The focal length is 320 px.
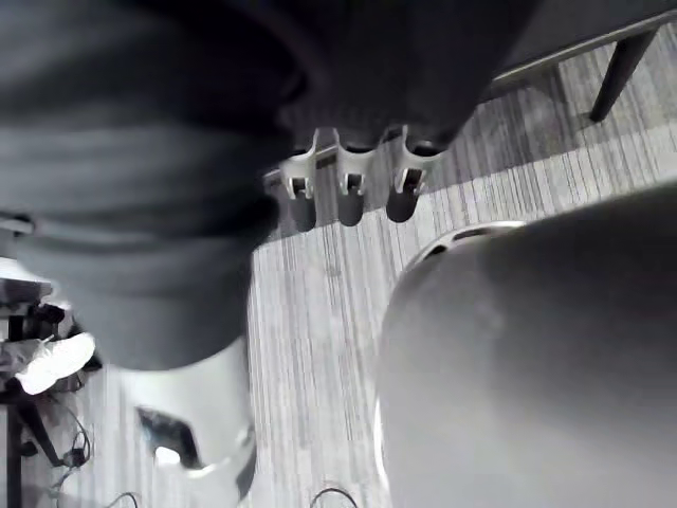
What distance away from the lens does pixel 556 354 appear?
67 millimetres

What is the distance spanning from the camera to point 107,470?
94.9cm

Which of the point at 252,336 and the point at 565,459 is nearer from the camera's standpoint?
the point at 565,459

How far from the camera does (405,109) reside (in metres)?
0.069

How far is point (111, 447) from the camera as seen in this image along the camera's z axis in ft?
3.146

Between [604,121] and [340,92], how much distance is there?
2.321ft

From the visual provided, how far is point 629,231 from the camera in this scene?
66 millimetres

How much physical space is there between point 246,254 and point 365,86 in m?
0.040

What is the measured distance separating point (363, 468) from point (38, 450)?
1244 millimetres

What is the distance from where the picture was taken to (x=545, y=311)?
71 millimetres

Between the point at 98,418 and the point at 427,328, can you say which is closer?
the point at 427,328

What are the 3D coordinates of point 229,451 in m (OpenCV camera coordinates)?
(-0.025, 0.046, 0.079)

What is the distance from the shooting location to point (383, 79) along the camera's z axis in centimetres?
6.1

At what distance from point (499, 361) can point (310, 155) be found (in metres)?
0.091

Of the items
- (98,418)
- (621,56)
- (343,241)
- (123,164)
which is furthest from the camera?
(98,418)

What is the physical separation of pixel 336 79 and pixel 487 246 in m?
0.065

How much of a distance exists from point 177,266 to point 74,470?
1.413 m

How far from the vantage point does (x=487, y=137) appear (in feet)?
2.049

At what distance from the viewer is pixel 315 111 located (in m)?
0.061

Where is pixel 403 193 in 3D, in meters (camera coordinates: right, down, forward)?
(0.036, -0.036, 0.155)

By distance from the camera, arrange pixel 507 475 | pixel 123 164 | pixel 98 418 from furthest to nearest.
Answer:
pixel 98 418
pixel 507 475
pixel 123 164

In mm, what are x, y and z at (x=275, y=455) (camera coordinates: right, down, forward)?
(-121, 422, 712)

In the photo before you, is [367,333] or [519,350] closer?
[519,350]
